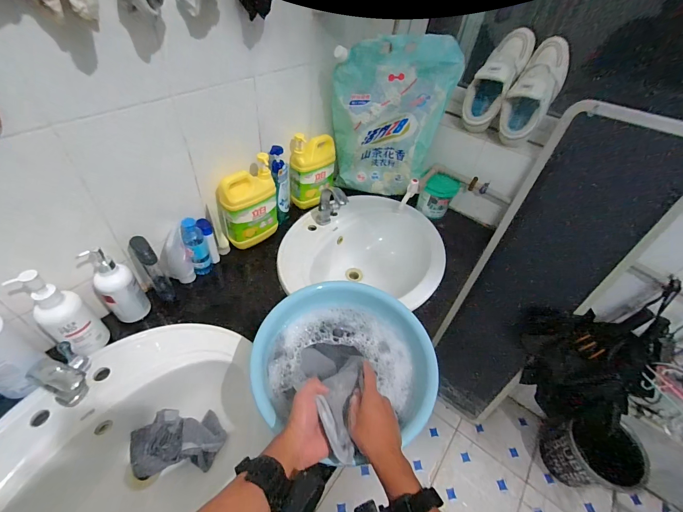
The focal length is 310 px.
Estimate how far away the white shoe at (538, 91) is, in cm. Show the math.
Edge pixels: (567, 41), (500, 141)
Physical span parallel to the image plane ≈ 31.9 cm
Apparent span = √((567 − 500)² + (141 − 41)²) = 120 px
Depth = focal length × physical span ÷ apparent span = 310 × 31.9 ÷ 120 = 82.4 cm
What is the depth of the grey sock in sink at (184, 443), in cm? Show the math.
Edge pixels: (130, 441), (226, 441)
Physical span parallel to the image plane ≈ 19.5 cm
Apparent span = 226 − 130 = 96 px
Depth = focal length × physical span ÷ apparent span = 310 × 19.5 ÷ 96 = 63.0 cm
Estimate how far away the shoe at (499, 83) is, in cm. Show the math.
Edge pixels: (527, 27), (467, 130)
Physical span parallel to the image plane ≈ 32.8 cm
Apparent span = √((527 − 467)² + (130 − 27)²) = 119 px
Depth = focal length × physical span ÷ apparent span = 310 × 32.8 ÷ 119 = 85.4 cm
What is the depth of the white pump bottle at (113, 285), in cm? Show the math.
Edge pixels: (92, 250), (140, 320)
Physical span parallel to the image plane ≈ 17.7 cm
Apparent span = √((140 − 92)² + (320 − 250)²) = 85 px
Depth = focal length × physical span ÷ apparent span = 310 × 17.7 ÷ 85 = 64.6 cm
